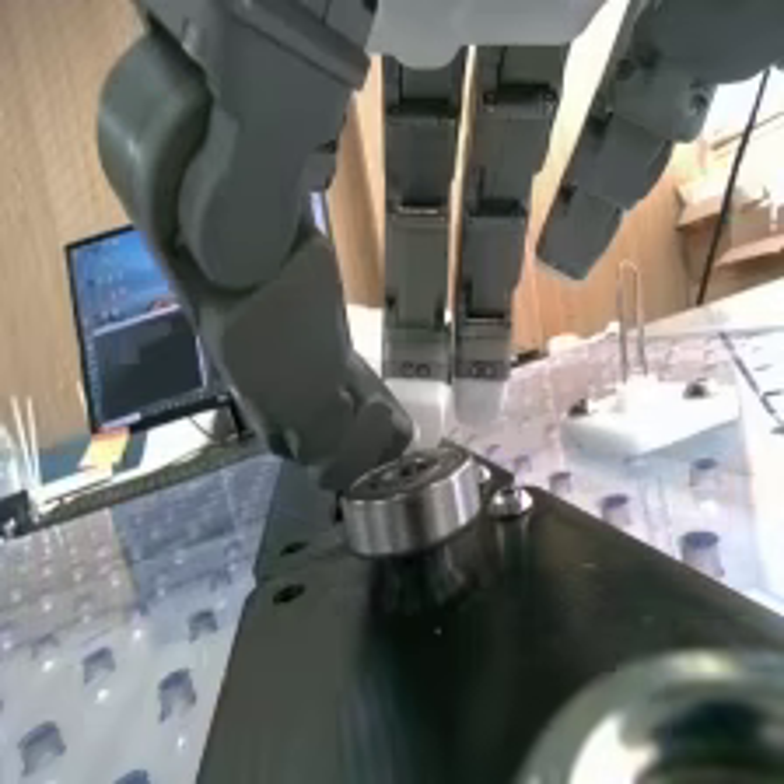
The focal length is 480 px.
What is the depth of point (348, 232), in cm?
269.8
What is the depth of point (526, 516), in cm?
10.0
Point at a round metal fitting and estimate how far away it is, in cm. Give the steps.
Location: (414, 502)
Edge pixels: (348, 532), (479, 473)
Apparent size = sqrt((479 - 348)^2 + (532 - 473)^2) = 144 px
Actual size: about 2.3 cm
Depth = focal length * actual size / apparent size = 480 * 2.3 / 144 = 7.7 cm
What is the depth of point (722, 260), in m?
2.614
